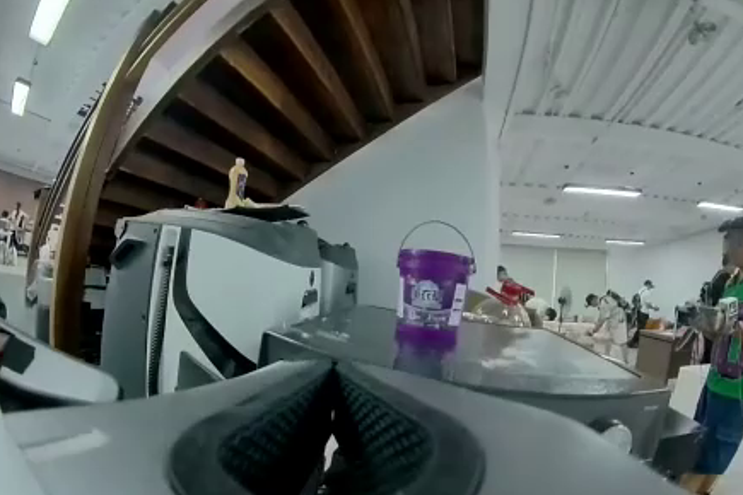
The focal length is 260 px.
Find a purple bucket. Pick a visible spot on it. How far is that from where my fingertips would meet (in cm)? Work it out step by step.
Where the fingertips would meet: pixel (320, 355), depth: about 10.7 cm
Purple bucket: pixel (431, 277), depth: about 47.8 cm
Forward = object depth - fingertip depth = 47.8 - 10.7 = 37.1 cm
Right of the fingertips: about 18.9 cm
Down from the fingertips: about 3.0 cm
Distance = sqrt(forward^2 + right^2 + down^2) = sqrt(37.1^2 + 18.9^2 + 3.0^2) = 41.7 cm
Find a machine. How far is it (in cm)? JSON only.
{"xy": [197, 289], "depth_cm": 59.5}
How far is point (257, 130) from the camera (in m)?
1.457
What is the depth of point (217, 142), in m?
1.455
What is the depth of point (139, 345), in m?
0.588
